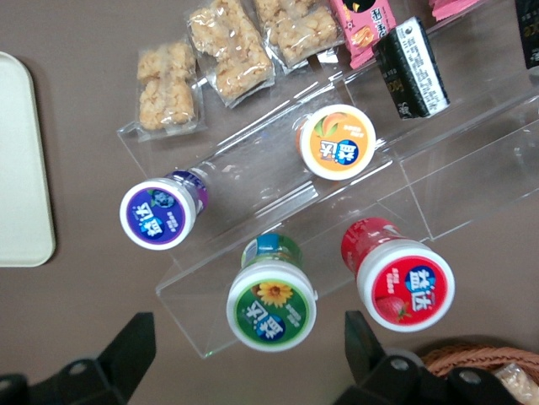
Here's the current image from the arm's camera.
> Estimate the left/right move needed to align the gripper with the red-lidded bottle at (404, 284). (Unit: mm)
right by 87
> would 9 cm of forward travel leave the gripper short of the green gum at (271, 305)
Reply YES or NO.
NO.
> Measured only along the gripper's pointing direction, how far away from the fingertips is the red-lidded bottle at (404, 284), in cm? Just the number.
3.6
